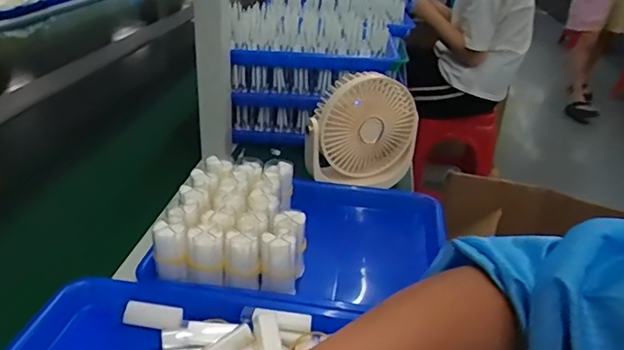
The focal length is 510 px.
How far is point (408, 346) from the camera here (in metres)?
0.312

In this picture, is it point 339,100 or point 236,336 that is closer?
point 236,336

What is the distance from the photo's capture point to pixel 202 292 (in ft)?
1.669

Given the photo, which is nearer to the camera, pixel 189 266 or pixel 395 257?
pixel 189 266

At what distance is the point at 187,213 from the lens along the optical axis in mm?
550

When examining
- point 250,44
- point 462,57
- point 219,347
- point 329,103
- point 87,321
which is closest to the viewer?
point 219,347

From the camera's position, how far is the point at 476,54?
1750 mm

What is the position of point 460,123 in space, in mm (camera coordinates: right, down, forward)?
(541, -187, 1867)

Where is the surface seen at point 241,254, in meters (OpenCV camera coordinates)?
(-0.071, 0.081, 0.518)

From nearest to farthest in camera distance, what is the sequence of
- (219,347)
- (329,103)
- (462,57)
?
(219,347), (329,103), (462,57)

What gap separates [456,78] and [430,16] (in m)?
0.248

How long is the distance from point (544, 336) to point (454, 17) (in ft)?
4.941

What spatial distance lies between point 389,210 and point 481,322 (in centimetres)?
37.7

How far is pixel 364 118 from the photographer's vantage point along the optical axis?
714 millimetres

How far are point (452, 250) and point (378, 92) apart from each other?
0.373m

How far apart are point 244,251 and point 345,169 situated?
277mm

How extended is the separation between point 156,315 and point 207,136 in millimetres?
364

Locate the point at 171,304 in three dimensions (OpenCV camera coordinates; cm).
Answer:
(-13.8, 12.7, 50.4)

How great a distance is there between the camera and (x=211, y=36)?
2.407 feet

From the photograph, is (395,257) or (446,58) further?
(446,58)

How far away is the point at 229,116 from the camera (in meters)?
0.828

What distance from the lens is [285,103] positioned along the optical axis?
84.0 cm

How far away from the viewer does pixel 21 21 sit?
1.640 metres
